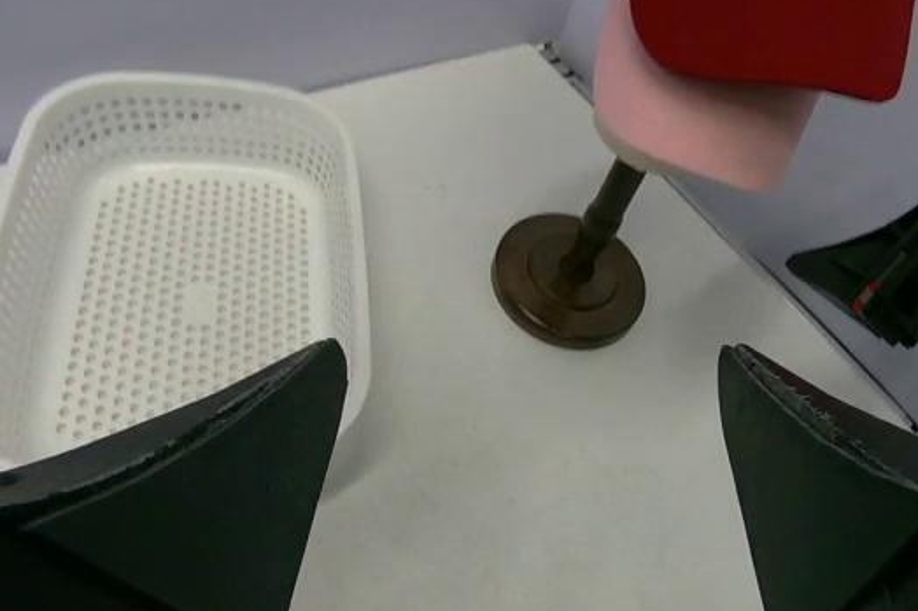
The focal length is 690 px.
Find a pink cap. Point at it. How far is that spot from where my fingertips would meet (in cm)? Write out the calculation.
Where the fingertips would meet: pixel (533, 355), depth ≈ 14.9 cm
Pink cap: pixel (726, 132), depth ≈ 36.4 cm
Forward = object depth - fingertip depth = 36.4 - 14.9 = 21.5 cm
Right of the fingertips ≈ 9.4 cm
Down from the fingertips ≈ -9.3 cm
Distance = sqrt(forward^2 + right^2 + down^2) = sqrt(21.5^2 + 9.4^2 + (-9.3)^2) = 25.2 cm
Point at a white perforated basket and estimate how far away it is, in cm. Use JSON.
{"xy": [181, 223], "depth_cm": 58.9}
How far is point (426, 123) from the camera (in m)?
0.764
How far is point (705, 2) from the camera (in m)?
0.342
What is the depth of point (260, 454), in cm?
10.7
